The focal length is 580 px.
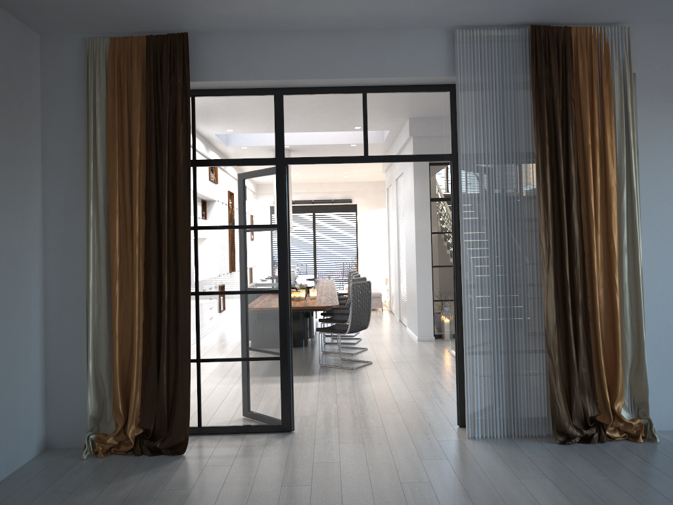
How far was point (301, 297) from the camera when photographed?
7226mm

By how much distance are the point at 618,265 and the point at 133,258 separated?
140 inches

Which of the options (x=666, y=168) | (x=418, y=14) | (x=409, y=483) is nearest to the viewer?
(x=409, y=483)

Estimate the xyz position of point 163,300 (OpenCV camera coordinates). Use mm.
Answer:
(-1242, 451, 4179)

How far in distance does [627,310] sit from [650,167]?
3.60 feet

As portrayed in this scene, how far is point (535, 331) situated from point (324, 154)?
6.88 ft

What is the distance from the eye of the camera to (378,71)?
4.39 m

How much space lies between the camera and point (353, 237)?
1732 cm

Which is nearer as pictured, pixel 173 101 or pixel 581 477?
pixel 581 477

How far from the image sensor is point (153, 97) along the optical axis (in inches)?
168

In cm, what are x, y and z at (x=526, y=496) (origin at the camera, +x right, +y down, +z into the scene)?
(107, 147, 329)

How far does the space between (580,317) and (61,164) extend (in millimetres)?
3995

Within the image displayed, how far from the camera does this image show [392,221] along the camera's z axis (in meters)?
12.2

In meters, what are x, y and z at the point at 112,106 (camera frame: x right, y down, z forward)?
(-1.66, -0.96, 4.31)

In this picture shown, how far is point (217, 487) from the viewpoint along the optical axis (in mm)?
3524

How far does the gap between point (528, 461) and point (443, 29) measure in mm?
3132

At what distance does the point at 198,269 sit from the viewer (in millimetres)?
4565

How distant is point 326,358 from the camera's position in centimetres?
758

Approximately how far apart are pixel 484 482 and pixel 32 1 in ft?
13.6

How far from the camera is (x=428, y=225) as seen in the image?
346 inches

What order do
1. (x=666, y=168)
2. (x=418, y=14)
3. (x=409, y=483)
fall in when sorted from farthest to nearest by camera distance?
(x=666, y=168) → (x=418, y=14) → (x=409, y=483)

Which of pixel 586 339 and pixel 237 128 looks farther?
pixel 237 128

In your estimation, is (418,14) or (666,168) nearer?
(418,14)
